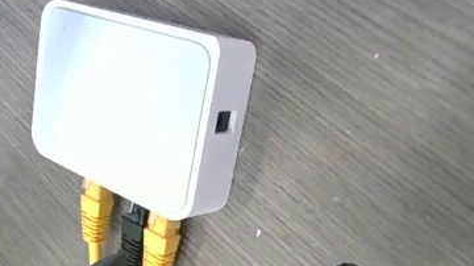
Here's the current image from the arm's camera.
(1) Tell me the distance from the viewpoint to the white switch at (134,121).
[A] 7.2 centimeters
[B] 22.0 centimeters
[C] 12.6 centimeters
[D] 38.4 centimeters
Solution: B
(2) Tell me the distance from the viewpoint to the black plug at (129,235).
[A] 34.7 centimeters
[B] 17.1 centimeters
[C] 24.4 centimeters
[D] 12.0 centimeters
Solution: C
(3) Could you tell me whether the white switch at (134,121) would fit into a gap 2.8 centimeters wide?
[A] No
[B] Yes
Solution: A
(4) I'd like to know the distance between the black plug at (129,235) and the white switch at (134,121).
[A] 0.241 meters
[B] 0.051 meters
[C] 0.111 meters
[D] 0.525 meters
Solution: B
